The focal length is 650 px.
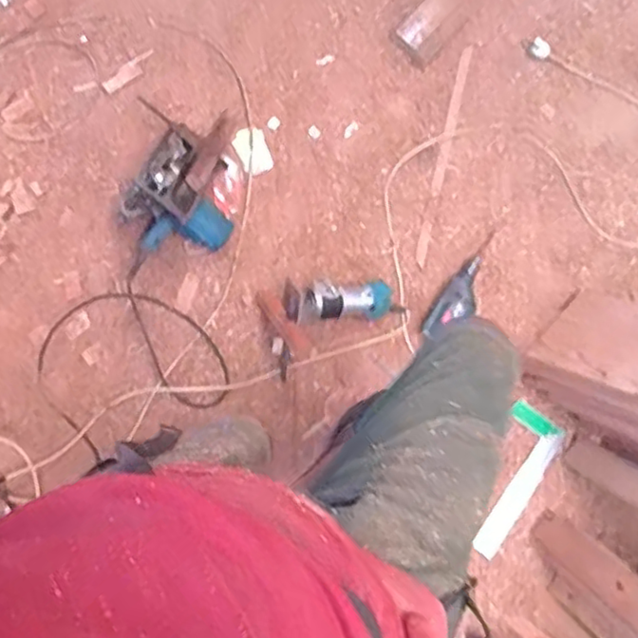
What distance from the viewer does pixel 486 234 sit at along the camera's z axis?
1553 mm

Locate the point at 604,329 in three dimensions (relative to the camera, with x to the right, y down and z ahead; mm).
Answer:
(614, 23, 1409)

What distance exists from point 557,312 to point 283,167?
0.74 m

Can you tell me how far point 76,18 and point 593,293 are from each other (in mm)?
1462

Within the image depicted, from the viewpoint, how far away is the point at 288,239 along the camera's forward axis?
1.55m

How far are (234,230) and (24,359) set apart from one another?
56.8 centimetres

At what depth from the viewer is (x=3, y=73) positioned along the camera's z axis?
162.8cm

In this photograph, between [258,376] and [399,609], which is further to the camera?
[258,376]

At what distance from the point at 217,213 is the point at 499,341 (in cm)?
94.6

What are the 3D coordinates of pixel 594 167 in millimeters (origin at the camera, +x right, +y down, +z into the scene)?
(685, -376, 1627)

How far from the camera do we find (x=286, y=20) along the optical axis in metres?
1.68

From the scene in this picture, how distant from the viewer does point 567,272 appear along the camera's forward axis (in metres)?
1.55

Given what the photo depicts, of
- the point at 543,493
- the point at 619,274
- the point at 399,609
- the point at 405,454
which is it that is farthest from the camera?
the point at 619,274

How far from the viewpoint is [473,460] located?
1.937ft

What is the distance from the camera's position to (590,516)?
4.611 feet

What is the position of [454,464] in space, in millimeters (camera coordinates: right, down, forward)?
(119, 128, 577)

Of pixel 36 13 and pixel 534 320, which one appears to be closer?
pixel 534 320

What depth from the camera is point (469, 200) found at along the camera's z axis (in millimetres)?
1574

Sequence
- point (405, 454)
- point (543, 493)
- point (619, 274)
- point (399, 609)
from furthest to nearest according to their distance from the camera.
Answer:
1. point (619, 274)
2. point (543, 493)
3. point (405, 454)
4. point (399, 609)

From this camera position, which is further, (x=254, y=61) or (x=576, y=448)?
(x=254, y=61)

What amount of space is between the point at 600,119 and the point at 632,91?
107 mm

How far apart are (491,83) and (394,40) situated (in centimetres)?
26.6

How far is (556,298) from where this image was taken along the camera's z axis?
5.040ft
